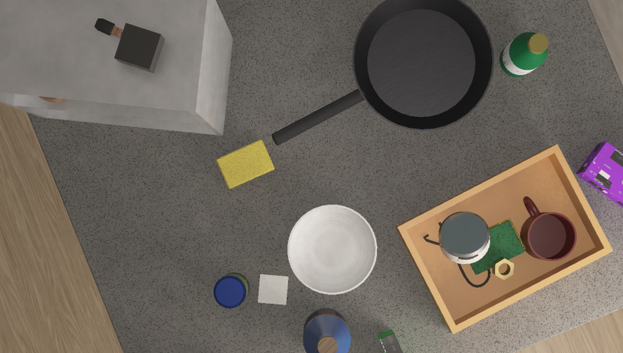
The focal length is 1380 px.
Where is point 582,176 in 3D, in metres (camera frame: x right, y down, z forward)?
(0.459, -0.001, 2.332)

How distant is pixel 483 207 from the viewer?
236.2 cm

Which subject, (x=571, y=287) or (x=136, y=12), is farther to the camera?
(x=571, y=287)

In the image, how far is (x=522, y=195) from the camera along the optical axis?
7.752 ft

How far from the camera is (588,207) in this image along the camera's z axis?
2.290m

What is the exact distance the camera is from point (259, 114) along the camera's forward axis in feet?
7.777

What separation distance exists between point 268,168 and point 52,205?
3.401 ft

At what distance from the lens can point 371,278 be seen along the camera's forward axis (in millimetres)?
2362

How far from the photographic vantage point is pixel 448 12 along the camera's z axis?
7.755ft

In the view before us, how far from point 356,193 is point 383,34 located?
0.278 metres

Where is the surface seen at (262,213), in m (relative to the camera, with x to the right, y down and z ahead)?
(-0.084, 0.064, 2.365)

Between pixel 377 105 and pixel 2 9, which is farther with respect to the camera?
pixel 377 105

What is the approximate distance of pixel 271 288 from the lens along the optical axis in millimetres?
2359

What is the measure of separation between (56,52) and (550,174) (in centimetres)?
93.7

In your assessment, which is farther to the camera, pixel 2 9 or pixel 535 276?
pixel 535 276

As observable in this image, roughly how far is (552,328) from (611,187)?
0.873ft

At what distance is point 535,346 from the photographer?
3.212 meters
